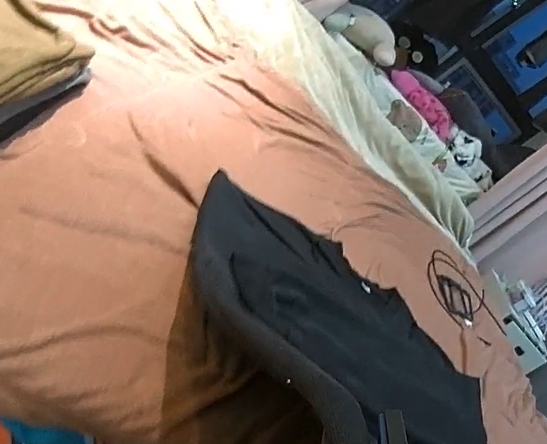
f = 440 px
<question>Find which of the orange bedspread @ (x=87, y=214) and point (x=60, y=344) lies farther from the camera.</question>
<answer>the orange bedspread @ (x=87, y=214)</answer>
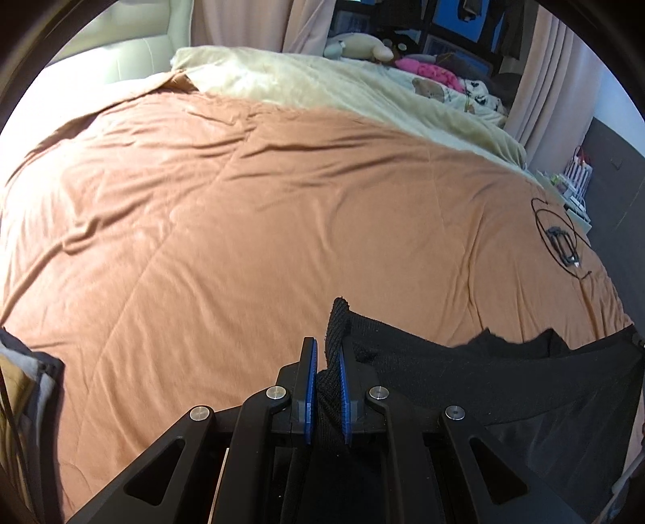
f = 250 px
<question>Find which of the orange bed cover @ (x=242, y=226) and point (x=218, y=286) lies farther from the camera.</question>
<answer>the orange bed cover @ (x=242, y=226)</answer>
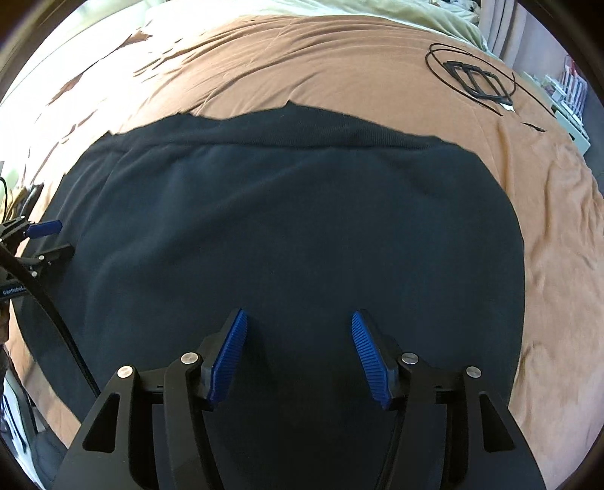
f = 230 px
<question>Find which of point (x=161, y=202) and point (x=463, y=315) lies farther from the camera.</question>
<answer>point (x=161, y=202)</answer>
